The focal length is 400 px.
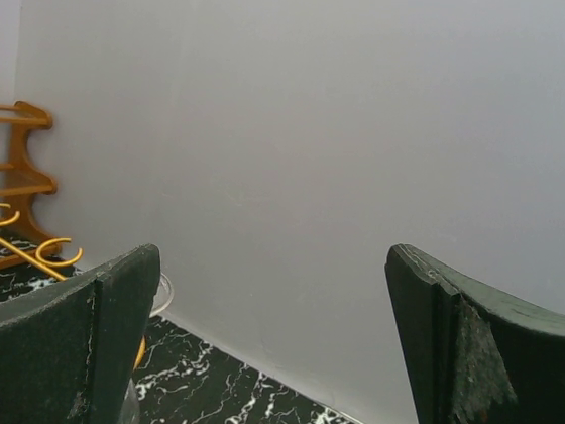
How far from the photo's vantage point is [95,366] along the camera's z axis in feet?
0.325

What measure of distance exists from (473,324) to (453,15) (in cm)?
61.0

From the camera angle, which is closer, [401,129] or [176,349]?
[401,129]

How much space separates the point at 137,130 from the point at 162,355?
0.432 m

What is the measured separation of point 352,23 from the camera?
24.32 inches

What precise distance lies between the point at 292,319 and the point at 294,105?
392 millimetres

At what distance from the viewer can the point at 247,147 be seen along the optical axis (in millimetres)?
719

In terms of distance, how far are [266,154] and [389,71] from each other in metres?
0.249

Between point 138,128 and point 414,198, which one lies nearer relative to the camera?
point 414,198

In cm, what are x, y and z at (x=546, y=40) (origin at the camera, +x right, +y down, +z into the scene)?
(36.3, -23.5, 52.4)

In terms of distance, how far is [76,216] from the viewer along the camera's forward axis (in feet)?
2.903

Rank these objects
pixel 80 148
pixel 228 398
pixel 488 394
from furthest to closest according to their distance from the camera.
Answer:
pixel 80 148 > pixel 228 398 > pixel 488 394

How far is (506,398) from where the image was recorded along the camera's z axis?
7.1cm

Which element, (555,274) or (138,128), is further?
(138,128)

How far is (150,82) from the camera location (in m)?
0.761

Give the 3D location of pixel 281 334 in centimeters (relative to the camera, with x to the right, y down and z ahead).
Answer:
(0.0, 23.5, 76.4)

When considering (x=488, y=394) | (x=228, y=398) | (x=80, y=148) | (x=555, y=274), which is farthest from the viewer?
(x=80, y=148)

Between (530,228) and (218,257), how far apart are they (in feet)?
1.773

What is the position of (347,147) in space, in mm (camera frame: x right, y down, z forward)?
(109, -107, 660)

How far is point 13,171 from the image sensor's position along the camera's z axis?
89.6 cm

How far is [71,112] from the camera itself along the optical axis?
836 millimetres

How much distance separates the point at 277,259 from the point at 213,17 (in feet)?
1.470

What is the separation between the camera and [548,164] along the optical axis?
0.554m
